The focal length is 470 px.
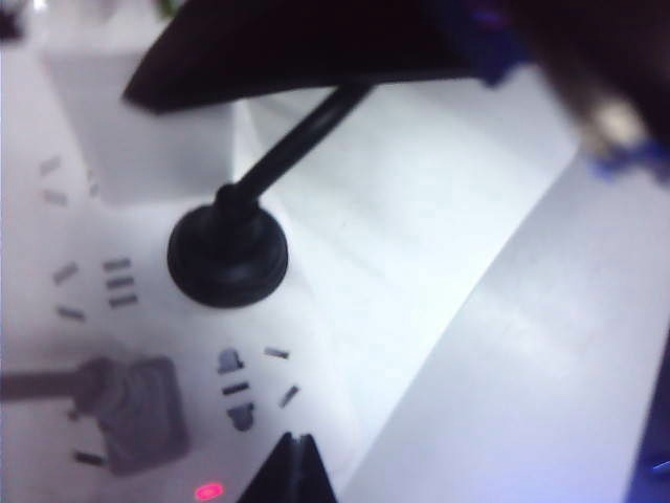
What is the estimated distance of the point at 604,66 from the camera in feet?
0.20

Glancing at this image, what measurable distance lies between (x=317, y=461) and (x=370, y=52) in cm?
8.2

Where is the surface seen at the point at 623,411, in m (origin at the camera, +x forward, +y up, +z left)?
(0.264, -0.088, -0.154)

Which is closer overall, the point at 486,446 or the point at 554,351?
the point at 486,446

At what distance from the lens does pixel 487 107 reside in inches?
10.46

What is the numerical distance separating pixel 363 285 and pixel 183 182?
3.26 inches

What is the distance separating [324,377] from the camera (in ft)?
0.50

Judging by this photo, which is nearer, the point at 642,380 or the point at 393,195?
the point at 393,195

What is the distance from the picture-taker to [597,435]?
252 millimetres

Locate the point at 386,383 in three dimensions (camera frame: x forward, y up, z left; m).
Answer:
(0.184, -0.050, -0.017)

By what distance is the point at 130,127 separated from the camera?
131mm

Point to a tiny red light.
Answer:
(208, 488)

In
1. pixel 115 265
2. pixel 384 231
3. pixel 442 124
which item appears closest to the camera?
pixel 115 265

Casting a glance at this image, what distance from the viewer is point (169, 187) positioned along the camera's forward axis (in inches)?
6.25

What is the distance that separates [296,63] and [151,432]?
10.4 centimetres

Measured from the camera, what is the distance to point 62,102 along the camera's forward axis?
4.68 inches

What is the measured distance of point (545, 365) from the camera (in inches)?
10.36

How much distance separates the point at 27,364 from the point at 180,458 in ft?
0.17
